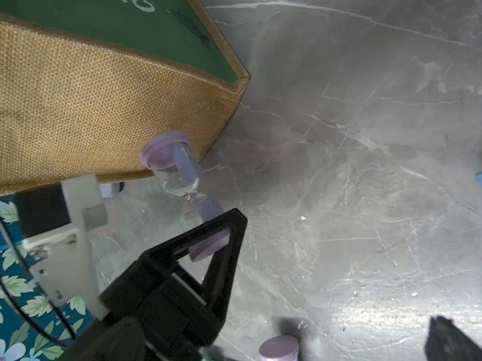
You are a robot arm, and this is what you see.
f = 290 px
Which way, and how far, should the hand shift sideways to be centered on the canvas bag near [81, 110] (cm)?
Left 17.9 cm.
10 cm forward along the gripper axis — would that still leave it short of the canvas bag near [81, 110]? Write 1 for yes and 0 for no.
1
